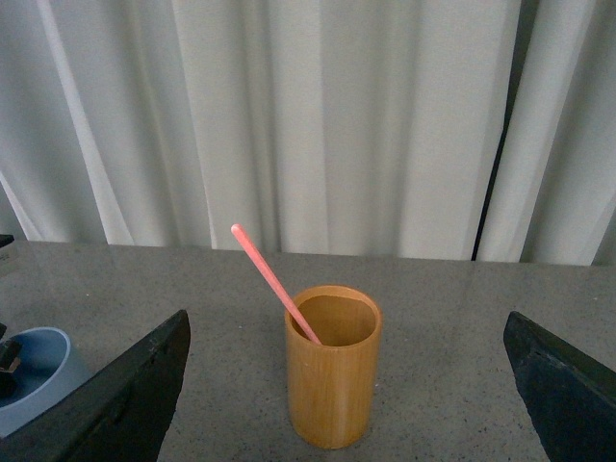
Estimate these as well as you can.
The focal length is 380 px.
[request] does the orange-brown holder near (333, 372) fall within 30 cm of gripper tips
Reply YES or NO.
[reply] YES
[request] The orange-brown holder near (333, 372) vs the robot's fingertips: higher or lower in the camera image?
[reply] lower
